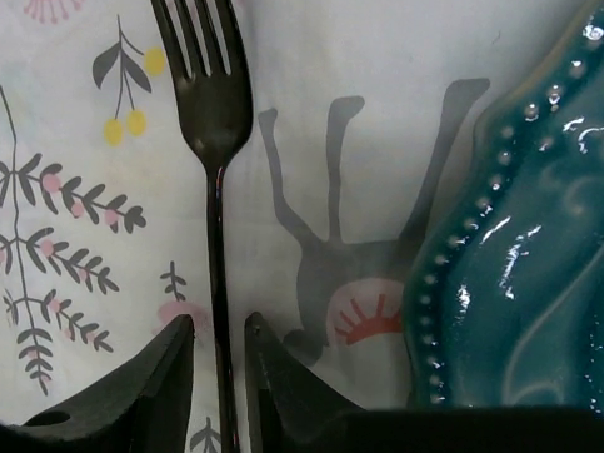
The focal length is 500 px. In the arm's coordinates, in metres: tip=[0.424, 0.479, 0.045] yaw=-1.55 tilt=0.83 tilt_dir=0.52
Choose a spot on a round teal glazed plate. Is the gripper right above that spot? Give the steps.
Round teal glazed plate: pixel (534, 247)
Where the gripper would land: (221, 325)
Offset right in the picture ≈ 0.079 m
Offset up in the picture ≈ 0.029 m
Picture right, in the arm's axes = (cos(yaw), sin(yaw)) = (cos(-1.55), sin(-1.55)) = (0.021, -1.000)
Picture up, in the arm's axes = (-sin(yaw), cos(yaw)) = (1.000, 0.021)
Move = offset right × picture right + offset up × picture up = 0.079 × (0.021, -1.000) + 0.029 × (1.000, 0.021) = (0.031, -0.078) m
Target = tip + move = (0.424, 0.479) + (0.031, -0.078) = (0.455, 0.401) m
Length of the move = √(0.031² + (-0.078)²) = 0.084 m
Lined up (within 0.02 m)? 0.084 ≥ 0.02, so no
